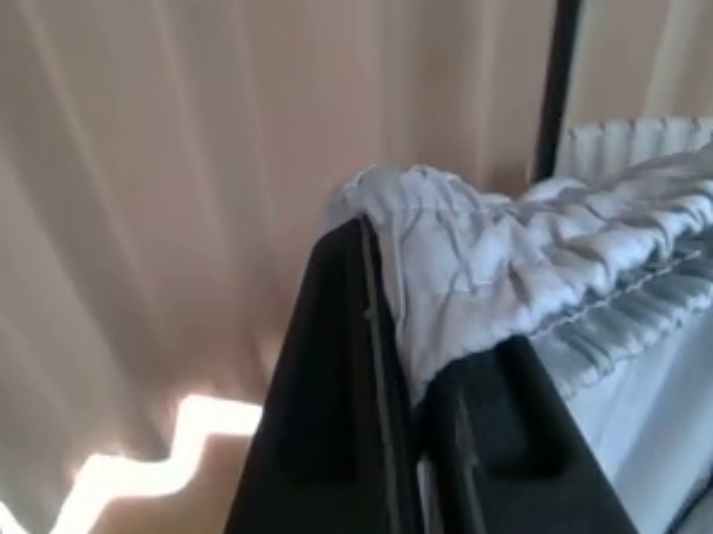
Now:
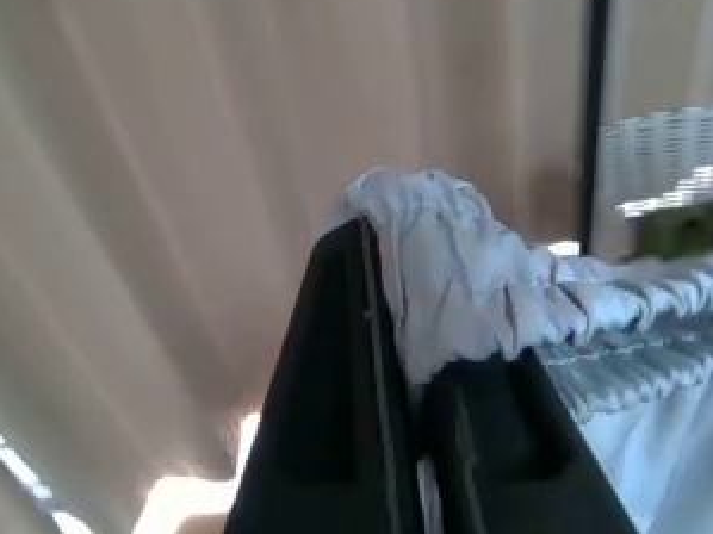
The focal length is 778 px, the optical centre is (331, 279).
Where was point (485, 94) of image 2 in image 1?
[445, 92]
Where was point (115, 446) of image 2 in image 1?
[46, 427]
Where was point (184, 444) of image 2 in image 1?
[116, 423]
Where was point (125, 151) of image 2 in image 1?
[73, 125]
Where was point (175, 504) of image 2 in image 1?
[103, 484]
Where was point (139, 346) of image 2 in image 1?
[77, 326]
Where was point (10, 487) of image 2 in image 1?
out of view
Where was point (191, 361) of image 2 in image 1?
[131, 343]
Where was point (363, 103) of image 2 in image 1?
[323, 93]
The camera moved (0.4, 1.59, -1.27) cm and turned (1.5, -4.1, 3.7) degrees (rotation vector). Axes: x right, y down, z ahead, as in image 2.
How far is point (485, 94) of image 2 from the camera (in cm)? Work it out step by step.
Same point in image 1: (445, 92)
Lens distortion: small
With the camera's turn undone = (445, 92) rotated by (-1.5, 4.1, -3.7) degrees = (490, 102)
Parallax in y = 102 − 94 = 8 px, too small to triangulate
Depth by eye ≈ 104.1 cm
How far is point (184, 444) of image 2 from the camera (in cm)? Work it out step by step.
Same point in image 1: (116, 423)
Lens distortion: small
With the camera's turn undone = (116, 423) rotated by (-1.5, 4.1, -3.7) degrees = (184, 453)
Parallax in y = 453 − 444 = 9 px, too small to triangulate
Depth by eye ≈ 111.0 cm
